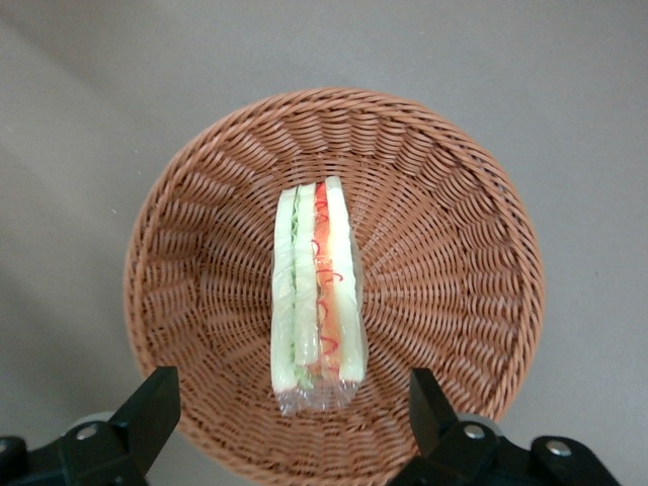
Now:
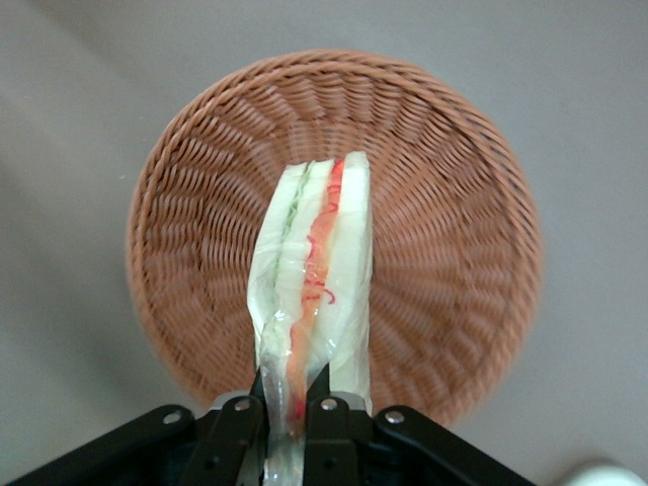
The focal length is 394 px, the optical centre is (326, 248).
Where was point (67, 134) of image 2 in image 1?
[56, 167]
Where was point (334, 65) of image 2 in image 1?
[342, 102]
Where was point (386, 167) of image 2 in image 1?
[387, 199]
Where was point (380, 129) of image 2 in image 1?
[381, 162]
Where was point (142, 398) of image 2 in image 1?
hidden
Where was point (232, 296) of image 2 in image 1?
[231, 330]
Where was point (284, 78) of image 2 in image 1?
[291, 114]
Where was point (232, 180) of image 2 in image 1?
[232, 214]
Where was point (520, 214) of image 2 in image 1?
[522, 242]
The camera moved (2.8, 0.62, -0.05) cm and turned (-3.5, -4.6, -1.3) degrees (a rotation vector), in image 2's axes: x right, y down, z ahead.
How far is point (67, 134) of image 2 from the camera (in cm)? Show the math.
In image 1: (56, 167)
Lens distortion: small
Corrected for the turn = (56, 167) rotated by (3.5, 4.6, 1.3) degrees = (99, 141)
Shift in x = 99 - 67 = 32 px
Pixels from centre = 99 - 326 = -227 px
Depth = (focal length * move right - pixels from centre * move ahead) / shift = (394 * 2.8 - (-227) * (-0.05)) / 32 = (1103.2 - 11.35) / 32 = 1091.85 / 32 = 34.1 cm
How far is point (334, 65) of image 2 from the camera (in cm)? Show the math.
In image 1: (342, 102)
Lens distortion: small
Corrected for the turn = (342, 102) rotated by (3.5, 4.6, 1.3) degrees = (378, 74)
Shift in x = 378 - 334 = 44 px
Pixels from centre = 378 - 326 = 52 px
Depth = (focal length * move right - pixels from centre * move ahead) / shift = (394 * 2.8 - 52 * (-0.05)) / 44 = (1103.2 - (-2.6)) / 44 = 1105.8 / 44 = 25.1 cm
